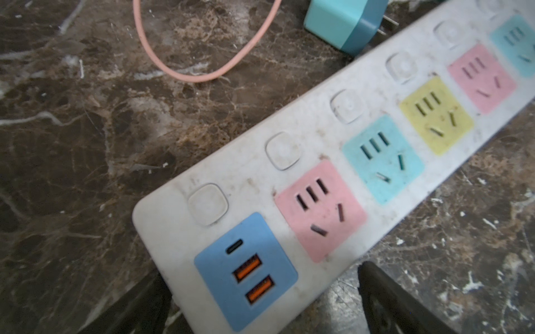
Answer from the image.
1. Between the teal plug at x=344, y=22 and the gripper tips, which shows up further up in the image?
The teal plug at x=344, y=22 is further up in the image.
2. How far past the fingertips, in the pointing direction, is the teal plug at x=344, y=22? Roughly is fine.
Estimated 3 inches.
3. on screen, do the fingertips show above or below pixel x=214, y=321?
The fingertips appear above pixel x=214, y=321 in the frame.
